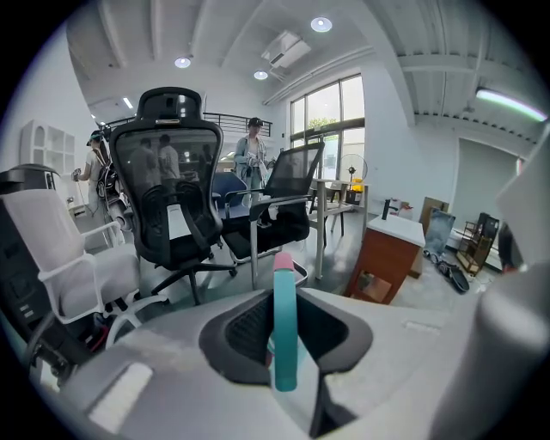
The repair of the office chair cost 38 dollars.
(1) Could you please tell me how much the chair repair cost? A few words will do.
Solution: 38 dollars
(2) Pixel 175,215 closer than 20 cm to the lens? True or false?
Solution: false
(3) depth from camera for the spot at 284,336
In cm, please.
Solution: ~6.4 cm
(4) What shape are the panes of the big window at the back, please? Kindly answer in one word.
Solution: Rectangular
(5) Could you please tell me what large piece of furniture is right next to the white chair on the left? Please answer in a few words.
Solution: A black mesh office chair
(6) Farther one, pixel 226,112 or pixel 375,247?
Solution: pixel 226,112
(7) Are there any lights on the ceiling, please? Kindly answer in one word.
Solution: Yes
